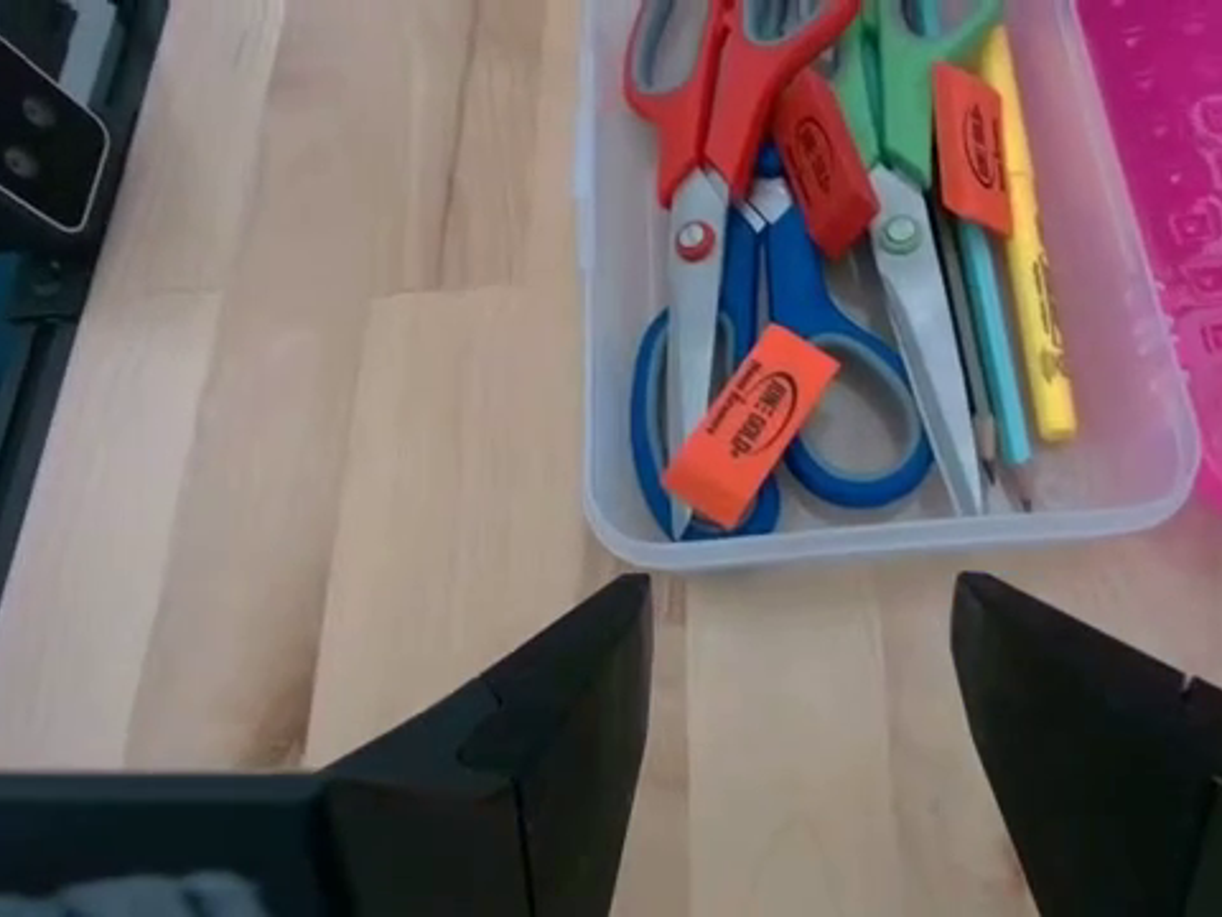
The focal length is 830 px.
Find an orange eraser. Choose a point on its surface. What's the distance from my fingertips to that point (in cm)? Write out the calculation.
Where the fingertips would meet: at (801, 605), depth ≈ 10.9 cm
Orange eraser: at (714, 475), depth ≈ 18.8 cm
Forward = object depth − fingertip depth = 18.8 − 10.9 = 7.9 cm
Right of the fingertips ≈ -1.2 cm
Down from the fingertips ≈ -1.6 cm
Total distance = √(forward² + right² + down²) = √(7.9² + (-1.2)² + (-1.6)²) = 8.1 cm
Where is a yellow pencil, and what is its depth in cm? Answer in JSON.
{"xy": [1027, 245], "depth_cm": 21.9}
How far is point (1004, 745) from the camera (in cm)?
9.1
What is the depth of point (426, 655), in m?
0.204
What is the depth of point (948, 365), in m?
0.203
